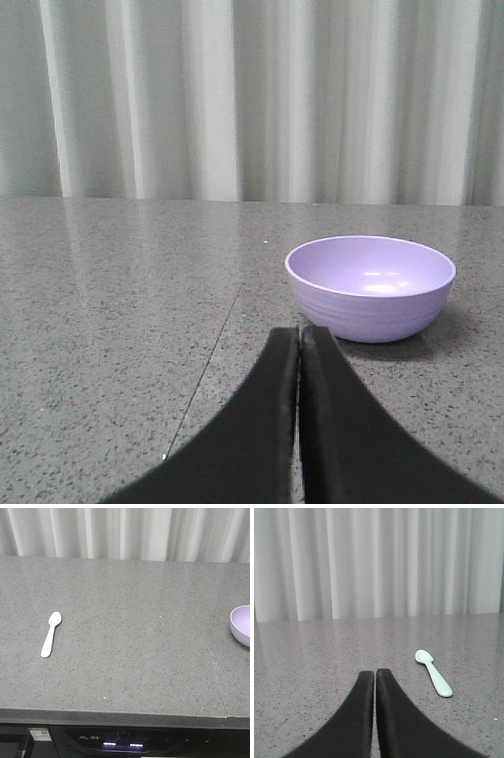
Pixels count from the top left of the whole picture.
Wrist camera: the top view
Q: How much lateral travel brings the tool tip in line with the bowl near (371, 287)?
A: Around 6.5 cm to the right.
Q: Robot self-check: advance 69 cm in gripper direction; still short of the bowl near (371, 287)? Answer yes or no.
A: No.
